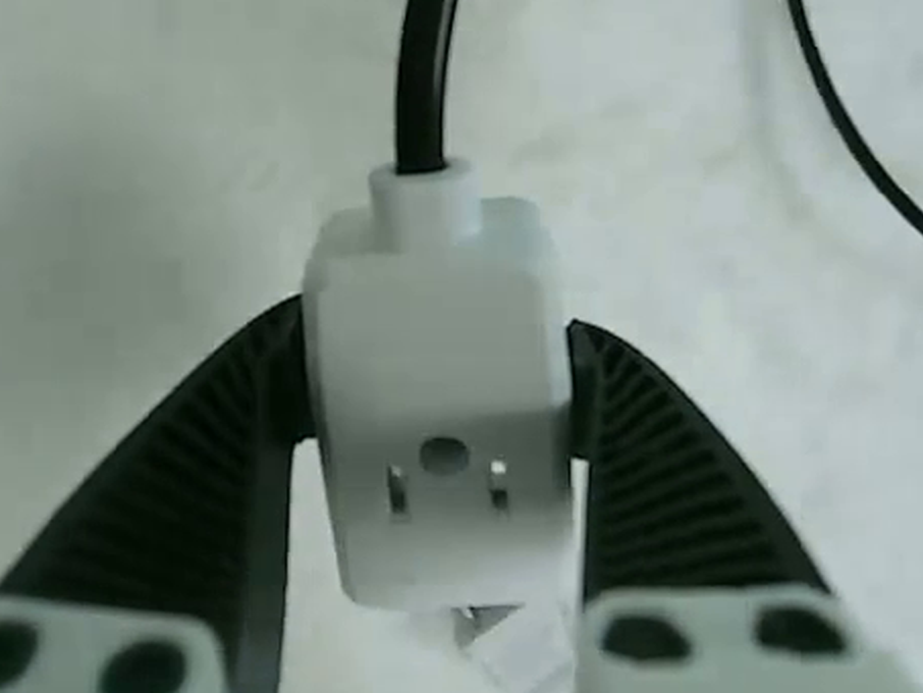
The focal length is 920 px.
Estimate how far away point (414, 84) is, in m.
0.11
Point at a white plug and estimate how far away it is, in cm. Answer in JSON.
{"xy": [430, 296], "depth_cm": 11.2}
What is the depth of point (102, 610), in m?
0.08
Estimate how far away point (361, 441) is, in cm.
11.6
